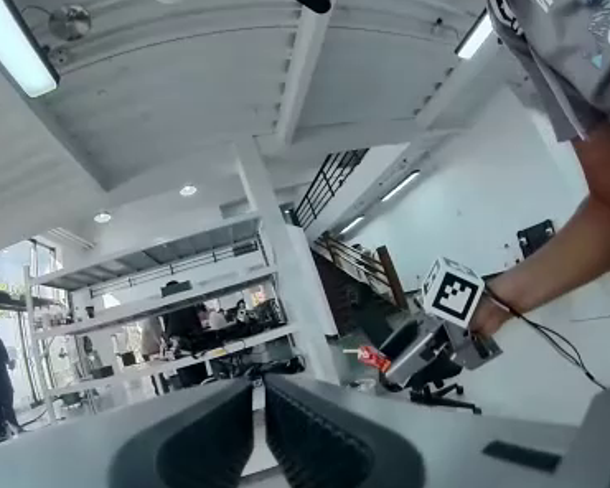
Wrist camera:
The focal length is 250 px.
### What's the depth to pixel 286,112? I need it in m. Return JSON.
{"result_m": 2.41}

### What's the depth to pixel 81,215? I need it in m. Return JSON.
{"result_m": 2.10}

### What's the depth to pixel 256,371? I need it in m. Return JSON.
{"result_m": 1.85}

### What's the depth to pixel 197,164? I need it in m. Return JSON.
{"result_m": 2.57}

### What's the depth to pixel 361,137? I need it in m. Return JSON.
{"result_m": 3.28}

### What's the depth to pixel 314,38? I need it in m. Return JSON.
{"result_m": 1.59}

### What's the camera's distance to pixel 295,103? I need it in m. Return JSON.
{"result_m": 2.23}

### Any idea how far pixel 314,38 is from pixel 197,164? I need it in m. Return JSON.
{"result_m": 1.74}

